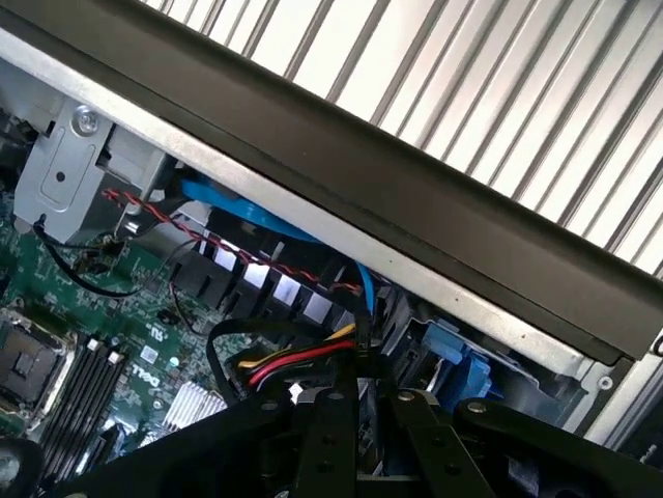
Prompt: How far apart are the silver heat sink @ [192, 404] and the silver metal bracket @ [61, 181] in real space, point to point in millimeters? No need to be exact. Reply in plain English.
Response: Straight-line distance, the silver heat sink @ [192, 404] to the silver metal bracket @ [61, 181]: 194 mm.

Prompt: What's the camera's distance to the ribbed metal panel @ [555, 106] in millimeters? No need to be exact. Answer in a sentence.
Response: The estimated depth of the ribbed metal panel @ [555, 106] from the camera is 303 mm.

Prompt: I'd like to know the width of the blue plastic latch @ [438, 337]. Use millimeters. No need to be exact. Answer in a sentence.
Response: To fit around the blue plastic latch @ [438, 337], the fingers should spread 18 mm.

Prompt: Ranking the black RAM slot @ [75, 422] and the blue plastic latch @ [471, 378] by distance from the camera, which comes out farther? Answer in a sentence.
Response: Given the black RAM slot @ [75, 422] and the blue plastic latch @ [471, 378], the farther one from the lens is the black RAM slot.

